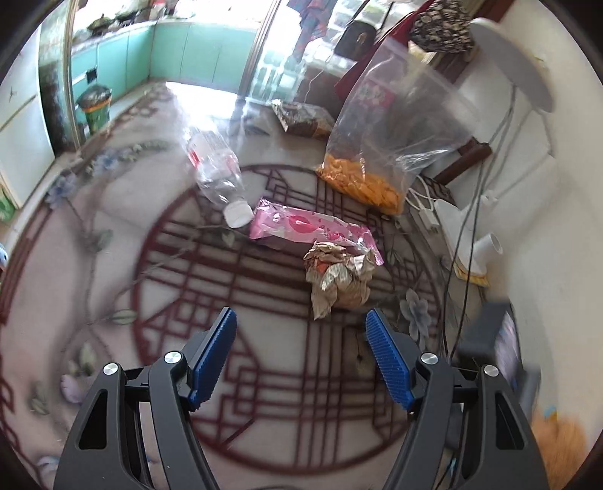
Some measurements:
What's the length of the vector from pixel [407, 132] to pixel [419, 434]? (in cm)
~37.9 cm
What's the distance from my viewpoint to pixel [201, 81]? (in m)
~1.790 m
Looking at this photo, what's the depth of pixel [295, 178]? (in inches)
~14.0 in
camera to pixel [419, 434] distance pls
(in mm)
~43 mm
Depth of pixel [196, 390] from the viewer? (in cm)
~6.4 cm
